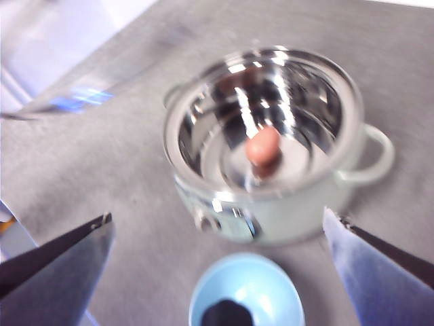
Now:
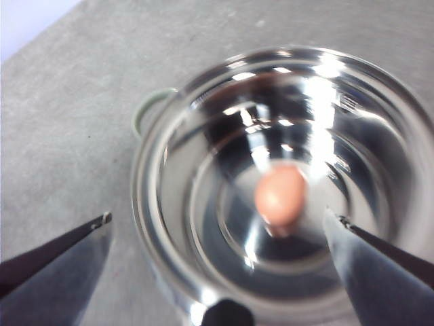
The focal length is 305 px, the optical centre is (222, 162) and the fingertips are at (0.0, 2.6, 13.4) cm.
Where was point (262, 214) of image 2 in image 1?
[251, 160]
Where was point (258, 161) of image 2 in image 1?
[249, 131]
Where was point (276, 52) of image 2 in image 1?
[252, 52]
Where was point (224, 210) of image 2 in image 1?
[227, 165]
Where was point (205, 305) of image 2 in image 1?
[221, 200]
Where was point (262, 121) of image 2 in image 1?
[251, 103]
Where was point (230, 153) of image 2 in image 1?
[230, 127]
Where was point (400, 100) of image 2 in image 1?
[332, 72]
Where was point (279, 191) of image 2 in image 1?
[262, 143]
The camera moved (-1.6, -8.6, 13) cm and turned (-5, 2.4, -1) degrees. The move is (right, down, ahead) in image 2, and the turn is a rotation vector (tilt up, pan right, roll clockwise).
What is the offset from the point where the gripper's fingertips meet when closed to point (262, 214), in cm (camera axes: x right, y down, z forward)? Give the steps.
Match in image 1: (251, 160)
Lens distortion: small
Without the rotation = (251, 160) rotated by (5, -2.4, 1) degrees = (239, 134)
Disparity in y = 134 − 214 = -80 px
Pixels from centre = 134 − 162 = -28 px
Depth = (focal length × move down − pixels from centre × move ahead) / disparity = (305 × (-8.6) − (-28) × 13) / (-80) = (-2623 − (-364)) / (-80) = -2259 / (-80) = 28.2 cm
Right of the camera = (x − centre x) × depth / focal length = (262 − 222) × 28.2 / 305 = 3.7 cm
Down from the camera = (y − centre y) × depth / focal length = (214 − 162) × 28.2 / 305 = 4.8 cm
From the fingertips = (right, down, depth) − fingertips = (3.7, 4.8, 28.2) − (0.0, 2.6, 13.4) = (3.7, 2.2, 14.8) cm
Would closing now pinch that exact spot? no
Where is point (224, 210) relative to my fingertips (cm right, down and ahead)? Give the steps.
Match in image 1: (227, 165)
Lens distortion: small
Without the rotation = (227, 165) rotated by (5, -2.4, 1) degrees = (214, 138)
Disparity in y = 138 − 210 = -72 px
Pixels from centre = 138 − 162 = -24 px
Depth = (focal length × move down − pixels from centre × move ahead) / disparity = (305 × (-8.6) − (-24) × 13) / (-72) = (-2623 − (-312)) / (-72) = -2311 / (-72) = 32.1 cm
Right of the camera = (x − centre x) × depth / focal length = (224 − 222) × 32.1 / 305 = 0.2 cm
Down from the camera = (y − centre y) × depth / focal length = (210 − 162) × 32.1 / 305 = 5.1 cm
From the fingertips = (right, down, depth) − fingertips = (0.2, 5.1, 32.1) − (0.0, 2.6, 13.4) = (0.2, 2.5, 18.7) cm
Would closing now pinch that exact spot? no
